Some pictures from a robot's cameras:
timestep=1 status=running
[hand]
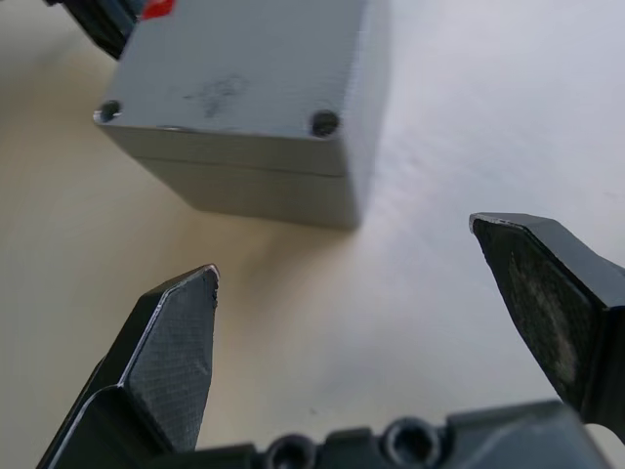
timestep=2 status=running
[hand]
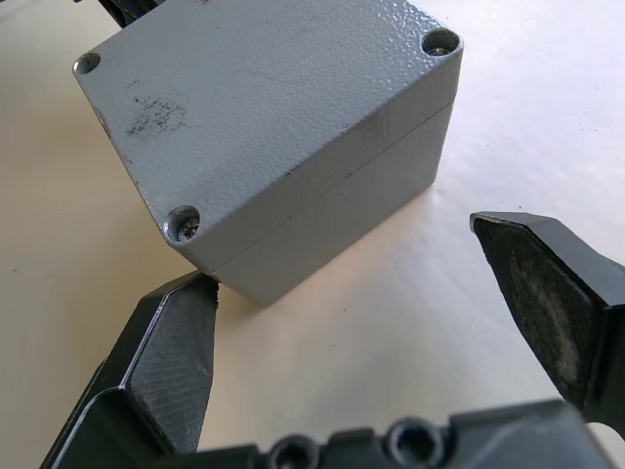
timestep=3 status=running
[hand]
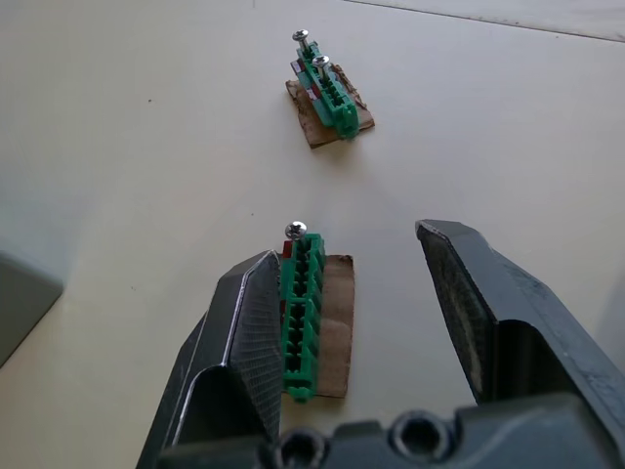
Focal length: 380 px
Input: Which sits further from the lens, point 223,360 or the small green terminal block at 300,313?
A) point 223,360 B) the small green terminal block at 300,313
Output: B
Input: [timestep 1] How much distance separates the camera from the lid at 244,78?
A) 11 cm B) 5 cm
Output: A
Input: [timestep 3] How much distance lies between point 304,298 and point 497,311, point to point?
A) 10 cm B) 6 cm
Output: B
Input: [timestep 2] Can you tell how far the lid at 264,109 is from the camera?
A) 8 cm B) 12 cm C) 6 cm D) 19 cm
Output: A
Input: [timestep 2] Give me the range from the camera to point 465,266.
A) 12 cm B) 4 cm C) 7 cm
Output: A
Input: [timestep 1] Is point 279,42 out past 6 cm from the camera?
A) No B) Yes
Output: B
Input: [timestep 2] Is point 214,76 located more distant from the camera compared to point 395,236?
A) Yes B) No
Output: B
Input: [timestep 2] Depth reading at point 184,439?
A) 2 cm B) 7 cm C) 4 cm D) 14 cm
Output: B
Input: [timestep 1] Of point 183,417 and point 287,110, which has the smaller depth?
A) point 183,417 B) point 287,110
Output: A
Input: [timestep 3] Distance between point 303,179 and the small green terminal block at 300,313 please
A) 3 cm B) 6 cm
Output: B
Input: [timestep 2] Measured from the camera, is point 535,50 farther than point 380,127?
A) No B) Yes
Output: B
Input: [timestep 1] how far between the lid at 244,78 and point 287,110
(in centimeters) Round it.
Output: 2 cm
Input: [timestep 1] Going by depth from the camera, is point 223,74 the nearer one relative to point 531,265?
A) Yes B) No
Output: B
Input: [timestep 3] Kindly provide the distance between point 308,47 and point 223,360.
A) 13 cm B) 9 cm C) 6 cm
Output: A
